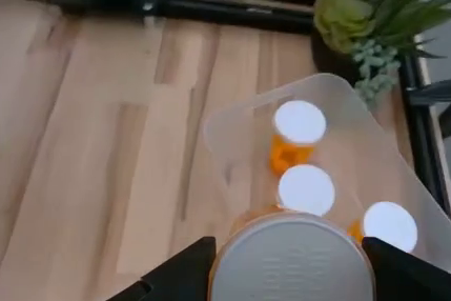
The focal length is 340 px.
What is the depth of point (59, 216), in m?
0.304
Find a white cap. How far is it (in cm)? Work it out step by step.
Location: (306, 189)
Edge pixels: (278, 182), (334, 194)
Size in the image = sqrt((334 - 278)^2 + (194 - 182)^2) = 57 px
True size: about 4.5 cm
Depth = focal length * true size / size in the image = 340 * 4.5 / 57 = 26.8 cm
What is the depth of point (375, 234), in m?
0.261
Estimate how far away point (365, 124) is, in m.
0.299
